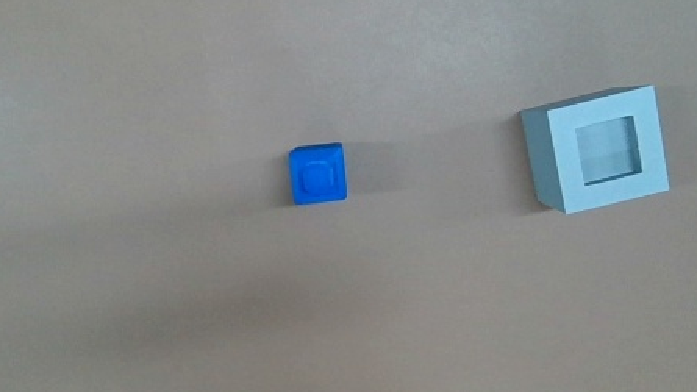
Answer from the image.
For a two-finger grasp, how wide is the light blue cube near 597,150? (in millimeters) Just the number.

111

